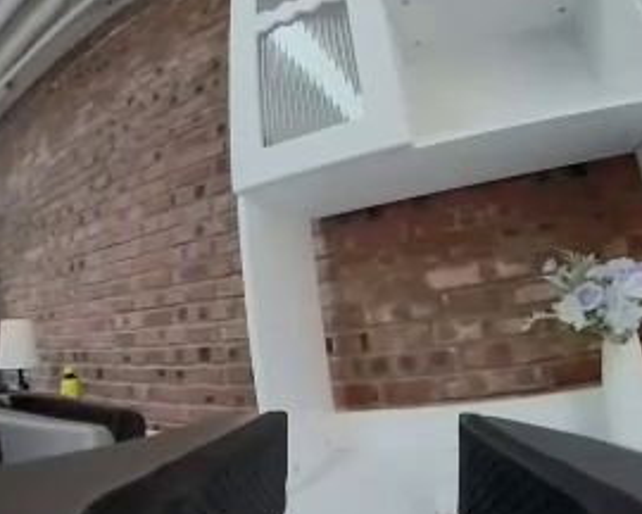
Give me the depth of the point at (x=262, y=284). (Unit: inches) 23.9 in
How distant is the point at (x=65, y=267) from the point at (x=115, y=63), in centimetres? 92.4 cm
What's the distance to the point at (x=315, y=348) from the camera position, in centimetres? 73.4 cm
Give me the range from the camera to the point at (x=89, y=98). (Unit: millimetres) 1464 mm
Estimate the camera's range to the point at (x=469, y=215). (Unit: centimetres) 73.4 cm
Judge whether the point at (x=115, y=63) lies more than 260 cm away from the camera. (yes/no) No
